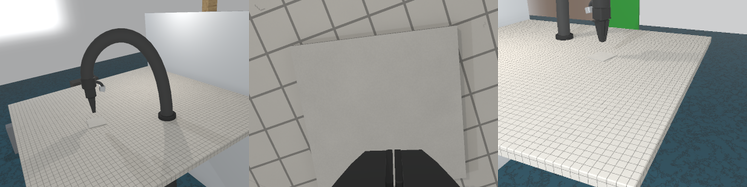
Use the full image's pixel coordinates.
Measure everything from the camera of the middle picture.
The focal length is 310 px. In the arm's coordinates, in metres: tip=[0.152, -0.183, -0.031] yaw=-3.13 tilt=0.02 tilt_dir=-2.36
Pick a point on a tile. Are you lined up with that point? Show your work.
Tile: at (382, 99)
Going straight down, the gripper lands at: (391, 119)
Offset right in the picture ≈ -0.005 m
Offset up in the picture ≈ 0.012 m
Picture right, in the arm's axes = (cos(yaw), sin(yaw)) = (cos(-3.13), sin(-3.13)) = (-1.000, -0.012)
Picture up, in the arm's axes = (-sin(yaw), cos(yaw)) = (0.012, -1.000)
Move = offset right × picture right + offset up × picture up = -0.005 × (-1.000, -0.012) + 0.012 × (0.012, -1.000) = (0.005, -0.012) m
Goal = tip + move = (0.152, -0.183) + (0.005, -0.012) = (0.157, -0.195) m
Length of the move = √(0.005² + (-0.012)²) = 0.013 m
Lined up (within 0.02 m)? 0.013 < 0.02, so yes
